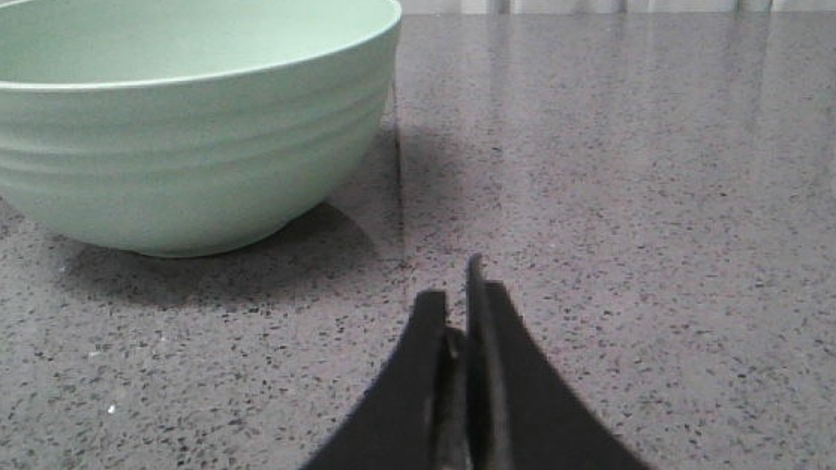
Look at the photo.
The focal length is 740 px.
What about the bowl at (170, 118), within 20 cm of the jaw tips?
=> yes
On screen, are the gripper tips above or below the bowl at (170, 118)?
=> below
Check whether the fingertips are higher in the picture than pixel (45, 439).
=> yes
